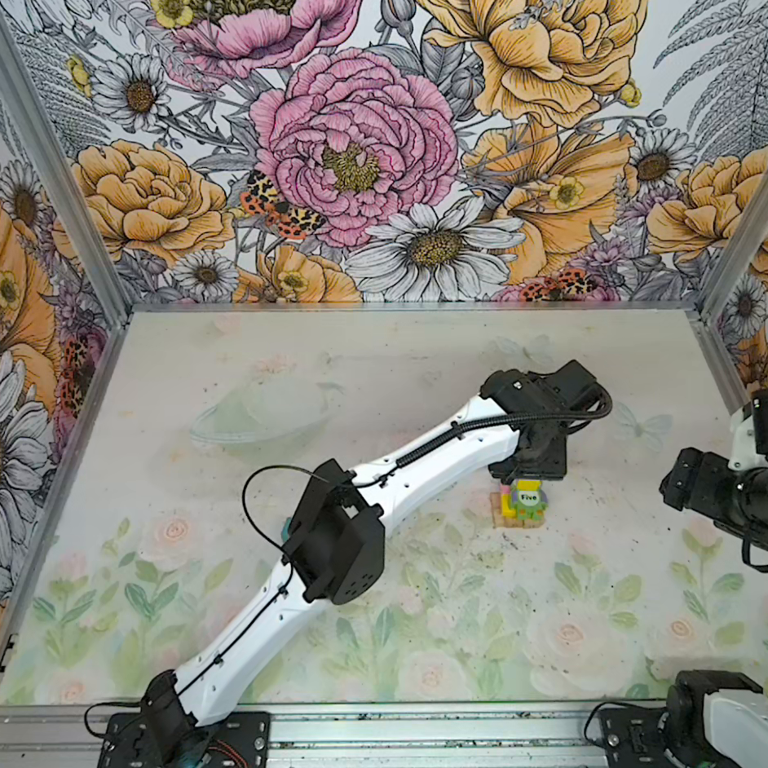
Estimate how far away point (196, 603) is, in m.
0.87
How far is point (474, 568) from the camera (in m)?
0.90
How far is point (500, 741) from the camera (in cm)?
77.1
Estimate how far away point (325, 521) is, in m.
0.63
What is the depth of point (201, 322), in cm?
123.3
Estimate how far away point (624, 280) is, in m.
1.24
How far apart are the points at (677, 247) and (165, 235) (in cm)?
96.2
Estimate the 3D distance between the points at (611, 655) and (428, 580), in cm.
26.1
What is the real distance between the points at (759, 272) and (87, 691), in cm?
126.0
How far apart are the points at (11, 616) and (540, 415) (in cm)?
82.1
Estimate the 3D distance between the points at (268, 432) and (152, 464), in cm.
19.4
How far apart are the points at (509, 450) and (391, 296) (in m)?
0.66
